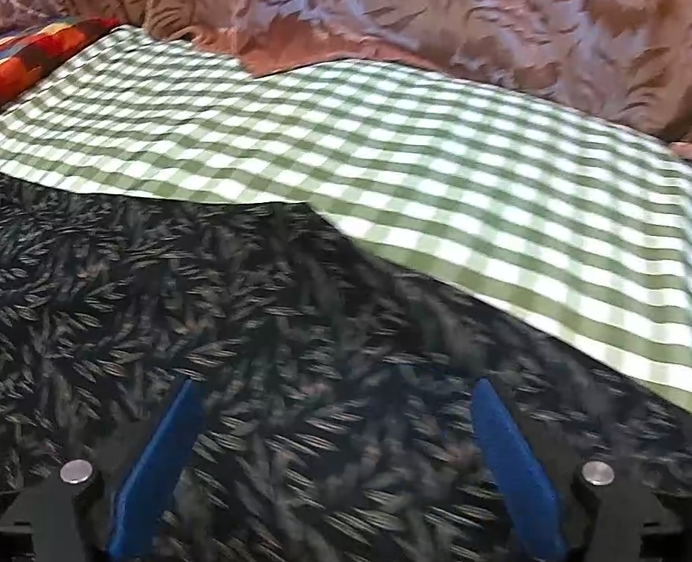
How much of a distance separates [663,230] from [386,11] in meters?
0.365

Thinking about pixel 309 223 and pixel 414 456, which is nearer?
pixel 414 456

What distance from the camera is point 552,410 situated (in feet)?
0.536

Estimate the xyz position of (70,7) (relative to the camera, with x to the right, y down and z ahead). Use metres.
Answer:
(-0.477, -0.473, 0.567)

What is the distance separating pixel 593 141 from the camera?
34.7 cm

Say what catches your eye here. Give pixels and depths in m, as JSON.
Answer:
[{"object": "checked cloth", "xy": [555, 234], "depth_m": 0.267}, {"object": "pants", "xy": [262, 305], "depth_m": 0.213}]

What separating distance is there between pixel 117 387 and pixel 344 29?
18.30 inches

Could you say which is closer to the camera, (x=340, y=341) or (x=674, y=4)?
(x=340, y=341)

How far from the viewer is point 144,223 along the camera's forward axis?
0.773 feet

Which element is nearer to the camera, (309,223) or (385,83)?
(309,223)

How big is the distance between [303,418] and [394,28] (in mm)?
453

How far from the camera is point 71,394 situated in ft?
0.532

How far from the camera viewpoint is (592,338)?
21.3 cm

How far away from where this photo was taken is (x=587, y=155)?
13.03 inches

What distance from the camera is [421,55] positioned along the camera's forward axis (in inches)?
18.57

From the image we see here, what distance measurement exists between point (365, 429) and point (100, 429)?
10.7cm

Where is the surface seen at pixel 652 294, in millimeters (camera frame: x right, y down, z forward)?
(191, 9, 233)

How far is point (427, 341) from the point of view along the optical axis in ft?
0.589
